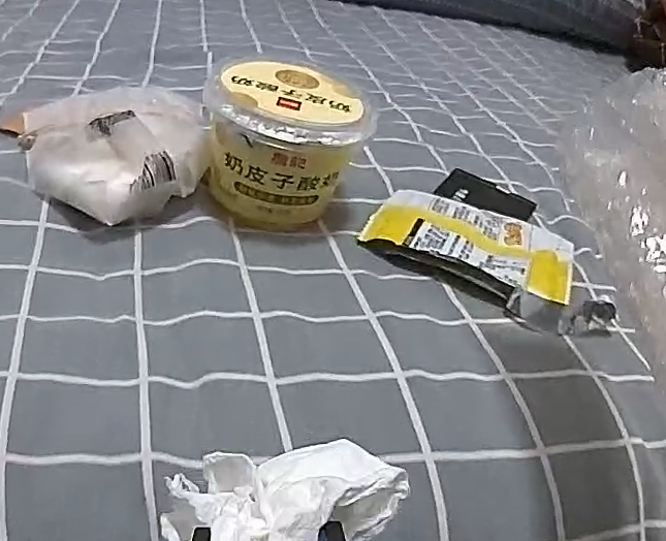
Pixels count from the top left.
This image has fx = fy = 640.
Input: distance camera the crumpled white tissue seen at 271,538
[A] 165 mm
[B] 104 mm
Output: B
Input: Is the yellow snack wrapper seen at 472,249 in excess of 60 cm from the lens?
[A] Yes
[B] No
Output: B
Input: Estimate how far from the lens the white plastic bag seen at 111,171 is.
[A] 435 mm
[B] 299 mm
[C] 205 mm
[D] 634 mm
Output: B
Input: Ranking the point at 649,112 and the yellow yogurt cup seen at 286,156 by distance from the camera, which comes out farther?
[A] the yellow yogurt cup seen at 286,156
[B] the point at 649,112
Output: A
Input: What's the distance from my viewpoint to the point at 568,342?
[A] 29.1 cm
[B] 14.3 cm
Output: A
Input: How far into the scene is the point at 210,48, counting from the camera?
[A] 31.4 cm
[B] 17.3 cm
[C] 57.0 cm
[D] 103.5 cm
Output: C
